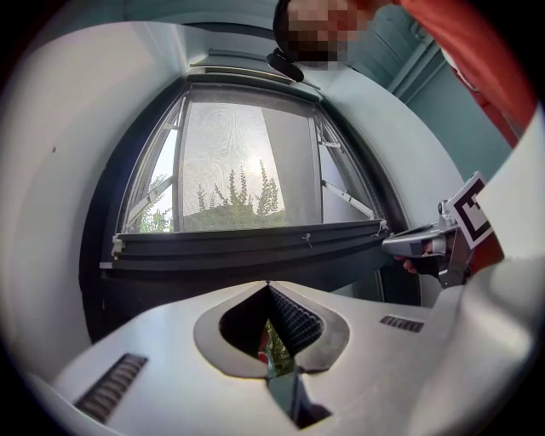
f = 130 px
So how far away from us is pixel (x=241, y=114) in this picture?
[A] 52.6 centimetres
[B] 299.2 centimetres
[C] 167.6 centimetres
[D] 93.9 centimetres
[A]
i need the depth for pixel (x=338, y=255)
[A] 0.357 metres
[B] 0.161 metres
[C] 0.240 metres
[C]
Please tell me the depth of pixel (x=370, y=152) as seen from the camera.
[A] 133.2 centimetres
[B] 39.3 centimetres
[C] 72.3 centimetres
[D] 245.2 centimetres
[B]
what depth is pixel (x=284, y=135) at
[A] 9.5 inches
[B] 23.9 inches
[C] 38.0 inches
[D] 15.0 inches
[B]
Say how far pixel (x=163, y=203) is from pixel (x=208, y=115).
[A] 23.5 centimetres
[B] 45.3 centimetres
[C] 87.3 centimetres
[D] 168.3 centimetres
[B]
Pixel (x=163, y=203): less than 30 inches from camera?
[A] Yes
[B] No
[A]
